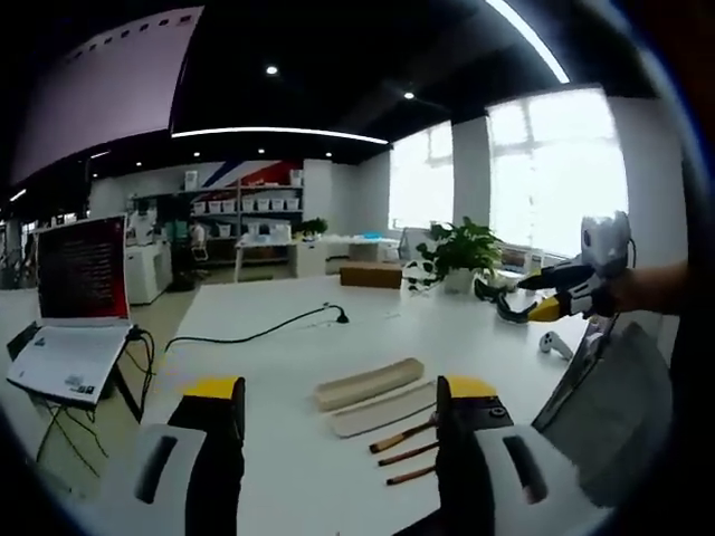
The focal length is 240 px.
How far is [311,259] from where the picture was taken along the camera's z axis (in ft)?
10.722

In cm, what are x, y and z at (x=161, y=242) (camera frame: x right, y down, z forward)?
(-332.6, -50.1, 317.2)

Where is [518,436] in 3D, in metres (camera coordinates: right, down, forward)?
(0.055, 0.054, 0.047)

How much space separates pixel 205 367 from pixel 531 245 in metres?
3.063

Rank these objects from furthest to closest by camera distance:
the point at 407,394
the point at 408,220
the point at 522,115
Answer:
the point at 408,220
the point at 522,115
the point at 407,394

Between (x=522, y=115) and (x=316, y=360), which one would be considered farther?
(x=522, y=115)

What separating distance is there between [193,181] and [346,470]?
6.592 metres

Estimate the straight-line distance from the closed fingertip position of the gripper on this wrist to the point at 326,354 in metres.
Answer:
0.465

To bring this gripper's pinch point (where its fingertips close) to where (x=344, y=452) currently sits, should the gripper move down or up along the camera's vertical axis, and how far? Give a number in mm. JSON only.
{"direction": "down", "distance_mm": 219}

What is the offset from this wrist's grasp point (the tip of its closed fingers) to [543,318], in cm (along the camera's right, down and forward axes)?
(24.6, 0.9, 9.4)

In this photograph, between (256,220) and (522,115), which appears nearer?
(522,115)

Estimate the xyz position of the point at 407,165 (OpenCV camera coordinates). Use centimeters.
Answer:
(115.8, -213.0, 434.3)

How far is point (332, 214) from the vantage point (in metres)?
6.200

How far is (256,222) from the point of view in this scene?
5.394 meters

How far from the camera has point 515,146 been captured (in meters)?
2.142

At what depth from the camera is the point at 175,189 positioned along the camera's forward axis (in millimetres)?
4674

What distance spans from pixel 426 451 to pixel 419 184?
4398 mm

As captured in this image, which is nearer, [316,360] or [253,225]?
[316,360]

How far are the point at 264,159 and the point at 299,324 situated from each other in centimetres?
600.4

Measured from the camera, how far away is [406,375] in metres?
0.456

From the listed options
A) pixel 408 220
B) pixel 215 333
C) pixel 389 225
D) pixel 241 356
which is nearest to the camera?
pixel 241 356

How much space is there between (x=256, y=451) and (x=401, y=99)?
4232 millimetres

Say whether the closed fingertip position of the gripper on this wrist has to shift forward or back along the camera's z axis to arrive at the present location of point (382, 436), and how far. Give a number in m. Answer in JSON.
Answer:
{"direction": "forward", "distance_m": 0.184}

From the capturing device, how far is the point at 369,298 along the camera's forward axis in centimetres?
98.7

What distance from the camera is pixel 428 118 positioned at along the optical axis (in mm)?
3472

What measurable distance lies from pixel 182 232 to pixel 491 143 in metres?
5.071

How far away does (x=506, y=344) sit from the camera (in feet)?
1.873
